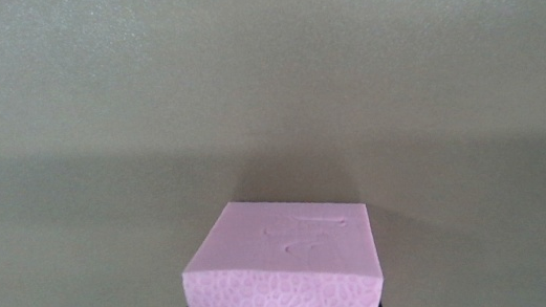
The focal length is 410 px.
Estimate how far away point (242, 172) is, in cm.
17.5
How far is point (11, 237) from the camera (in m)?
0.182
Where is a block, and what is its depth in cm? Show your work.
Pixel: (284, 278)
Opposite edges: (189, 305), (377, 305)
Size in the image = 377 − 189 = 188 px
Physical size ≈ 5.8 cm
Distance from the camera = focal length × physical size / size in the image = 410 × 5.8 / 188 = 12.6 cm
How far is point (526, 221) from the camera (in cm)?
17.8
